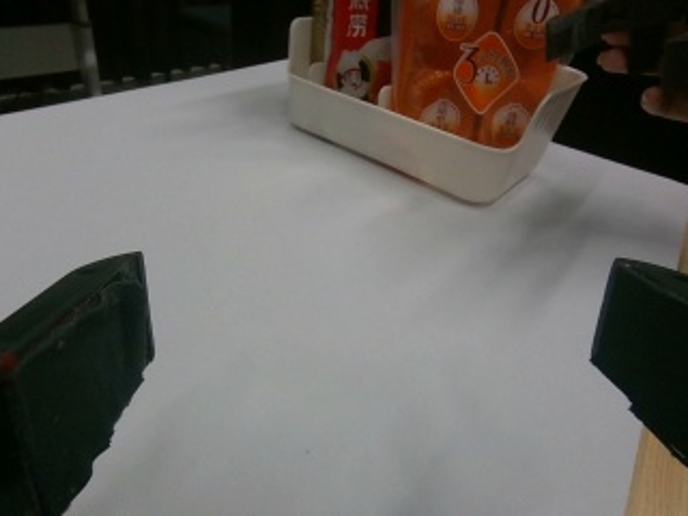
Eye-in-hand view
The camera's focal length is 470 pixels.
Is the bin seen at (433, 151) or is the spot at (119, 261) the farther one from the camera?
a: the spot at (119, 261)
b: the bin seen at (433, 151)
Answer:
b
Which is further into the scene, the spot at (190, 491) or the spot at (65, 130)?
a: the spot at (190, 491)
b: the spot at (65, 130)
Answer:
b
Tell me if the red-and-white packet seen at (353, 50) is beyond 200 millimetres from the camera.
a: Yes
b: No
Answer:
a
